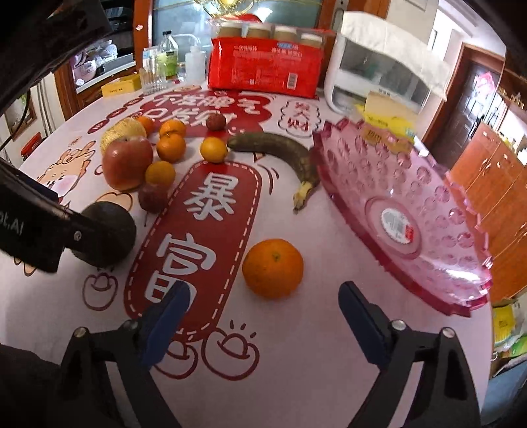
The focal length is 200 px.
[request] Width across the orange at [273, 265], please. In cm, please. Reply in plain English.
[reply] The orange at [273, 265] measures 4.4 centimeters across.
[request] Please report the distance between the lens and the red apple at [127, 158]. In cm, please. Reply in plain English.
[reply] The depth of the red apple at [127, 158] is 17.0 centimeters.
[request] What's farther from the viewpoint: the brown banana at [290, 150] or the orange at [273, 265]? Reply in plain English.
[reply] Of the brown banana at [290, 150] and the orange at [273, 265], the one farther from the camera is the brown banana.
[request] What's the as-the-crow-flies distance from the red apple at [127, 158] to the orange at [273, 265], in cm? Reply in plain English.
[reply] Measured in 3D, the distance from the red apple at [127, 158] to the orange at [273, 265] is 18.5 centimeters.
